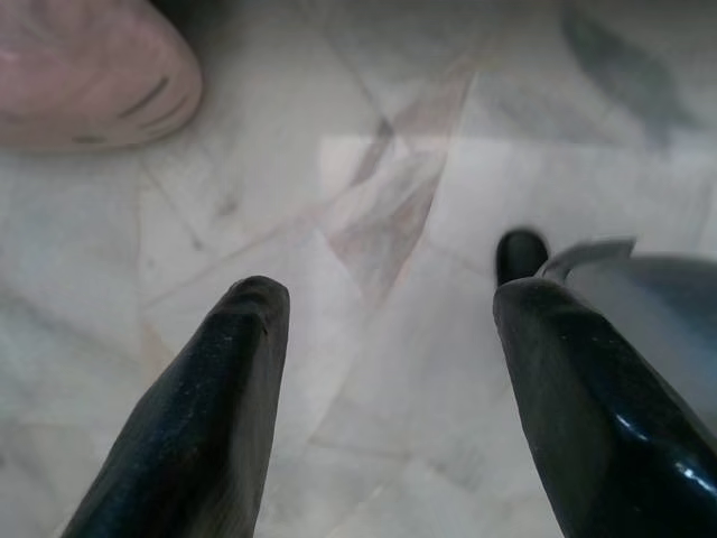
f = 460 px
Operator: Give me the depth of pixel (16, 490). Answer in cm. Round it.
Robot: It's about 84 centimetres away.
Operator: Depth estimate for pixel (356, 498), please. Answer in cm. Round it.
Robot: Somewhere near 65 centimetres.
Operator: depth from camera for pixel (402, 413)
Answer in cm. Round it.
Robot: I'd say 63 centimetres.
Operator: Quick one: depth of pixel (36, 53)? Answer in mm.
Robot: 391 millimetres or so.
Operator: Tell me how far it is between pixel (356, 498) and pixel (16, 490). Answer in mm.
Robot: Best guess: 664 millimetres.
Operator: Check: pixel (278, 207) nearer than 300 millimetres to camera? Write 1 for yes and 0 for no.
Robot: 0
